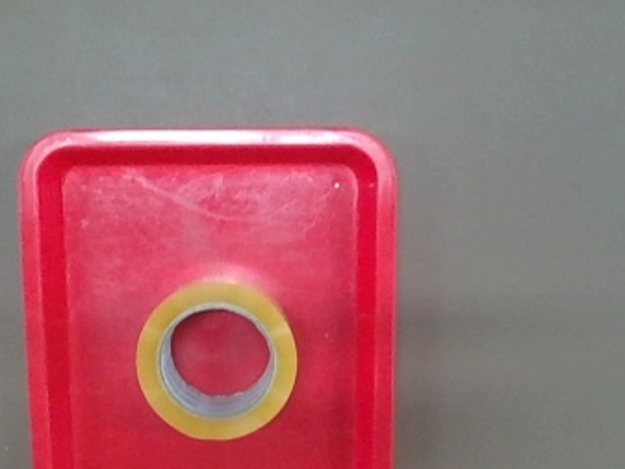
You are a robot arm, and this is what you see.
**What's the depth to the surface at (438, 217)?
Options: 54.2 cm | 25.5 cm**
54.2 cm

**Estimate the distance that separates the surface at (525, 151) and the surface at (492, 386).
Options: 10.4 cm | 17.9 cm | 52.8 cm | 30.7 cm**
17.9 cm

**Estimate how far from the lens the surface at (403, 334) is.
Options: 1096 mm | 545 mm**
545 mm

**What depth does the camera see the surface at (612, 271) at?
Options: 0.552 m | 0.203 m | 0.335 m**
0.552 m

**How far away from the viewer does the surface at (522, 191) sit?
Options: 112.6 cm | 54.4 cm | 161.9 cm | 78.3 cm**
54.4 cm

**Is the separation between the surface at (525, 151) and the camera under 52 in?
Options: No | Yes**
Yes

